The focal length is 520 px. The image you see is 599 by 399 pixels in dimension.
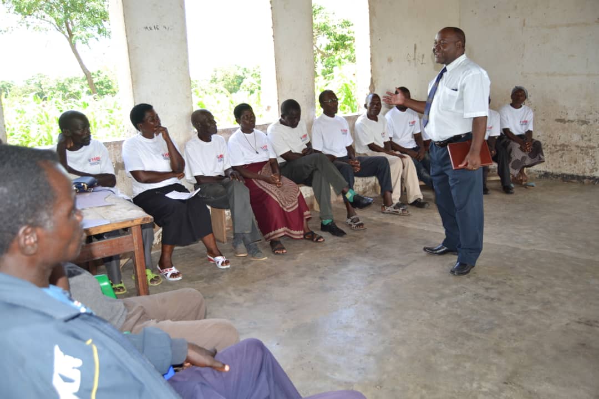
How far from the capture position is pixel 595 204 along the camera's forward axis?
543 cm

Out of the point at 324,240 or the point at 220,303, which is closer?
the point at 220,303

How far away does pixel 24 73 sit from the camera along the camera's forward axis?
9.38m

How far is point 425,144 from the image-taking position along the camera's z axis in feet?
20.2

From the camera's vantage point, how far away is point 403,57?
6.40m

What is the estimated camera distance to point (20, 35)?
8656 mm

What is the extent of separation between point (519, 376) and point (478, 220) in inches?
54.8

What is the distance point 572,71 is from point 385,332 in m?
5.07

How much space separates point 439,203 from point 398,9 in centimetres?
327

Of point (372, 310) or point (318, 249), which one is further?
point (318, 249)

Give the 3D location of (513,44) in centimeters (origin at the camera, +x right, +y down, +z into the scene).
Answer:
(278, -201, 677)

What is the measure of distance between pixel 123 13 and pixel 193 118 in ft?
3.28

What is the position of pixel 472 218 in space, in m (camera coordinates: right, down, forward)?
(1.19, 0.13, 3.58)

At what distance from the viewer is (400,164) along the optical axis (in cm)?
553

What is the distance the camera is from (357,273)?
3.81m

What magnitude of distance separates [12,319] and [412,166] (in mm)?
4980

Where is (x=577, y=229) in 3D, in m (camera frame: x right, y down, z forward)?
(2.44, 0.26, 4.60)

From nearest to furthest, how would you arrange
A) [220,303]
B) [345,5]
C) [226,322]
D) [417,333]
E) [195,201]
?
[226,322] → [417,333] → [220,303] → [195,201] → [345,5]

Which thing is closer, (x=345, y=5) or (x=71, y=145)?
(x=71, y=145)

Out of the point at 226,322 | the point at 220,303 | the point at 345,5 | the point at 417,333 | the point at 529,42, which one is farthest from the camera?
the point at 345,5

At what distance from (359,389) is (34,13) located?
28.4 feet

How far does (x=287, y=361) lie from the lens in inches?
104

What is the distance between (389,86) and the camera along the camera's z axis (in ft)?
20.8
